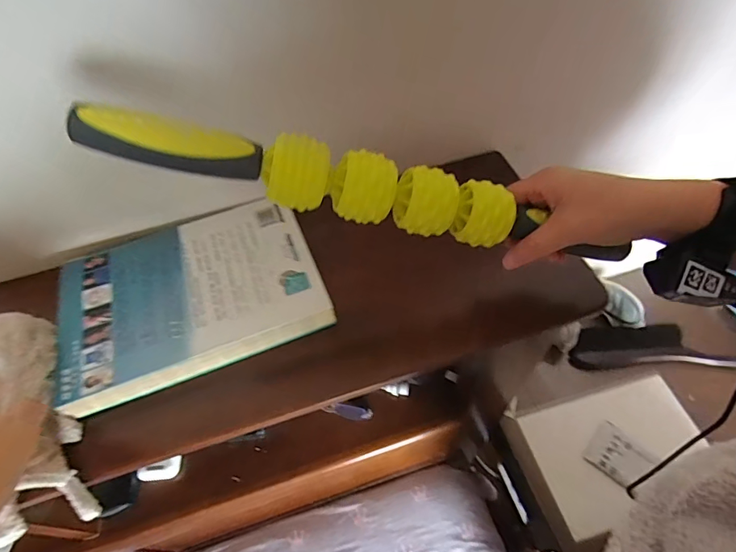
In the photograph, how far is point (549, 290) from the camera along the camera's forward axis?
465 mm

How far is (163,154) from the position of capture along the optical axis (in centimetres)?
26.3

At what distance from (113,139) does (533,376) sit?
79.1 centimetres

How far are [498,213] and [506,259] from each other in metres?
0.048

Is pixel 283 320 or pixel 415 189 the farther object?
pixel 283 320

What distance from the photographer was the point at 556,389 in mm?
817

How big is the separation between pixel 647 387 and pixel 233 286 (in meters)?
0.792

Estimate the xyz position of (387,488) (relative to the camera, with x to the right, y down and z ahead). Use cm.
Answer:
(3.8, 40.8, 82.5)

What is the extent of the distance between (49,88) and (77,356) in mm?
218

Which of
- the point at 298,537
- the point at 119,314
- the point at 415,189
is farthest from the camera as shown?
the point at 298,537

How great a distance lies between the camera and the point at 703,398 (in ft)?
2.572

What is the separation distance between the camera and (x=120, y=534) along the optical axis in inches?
24.12

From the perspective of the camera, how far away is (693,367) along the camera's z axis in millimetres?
811

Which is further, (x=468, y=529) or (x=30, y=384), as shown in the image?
(x=468, y=529)

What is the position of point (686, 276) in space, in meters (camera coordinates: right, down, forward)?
(0.229, 0.000, 0.308)

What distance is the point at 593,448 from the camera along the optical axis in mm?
753

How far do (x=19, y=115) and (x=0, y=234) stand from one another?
0.441ft

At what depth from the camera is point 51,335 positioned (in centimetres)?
38.3

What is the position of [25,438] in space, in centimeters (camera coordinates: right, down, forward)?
(-20.6, 9.7, 25.7)

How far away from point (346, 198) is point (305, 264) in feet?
0.452

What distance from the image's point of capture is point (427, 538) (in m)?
0.772

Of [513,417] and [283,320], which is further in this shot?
[513,417]

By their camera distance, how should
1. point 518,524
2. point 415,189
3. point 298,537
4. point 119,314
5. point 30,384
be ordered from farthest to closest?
point 518,524 > point 298,537 > point 119,314 > point 30,384 > point 415,189
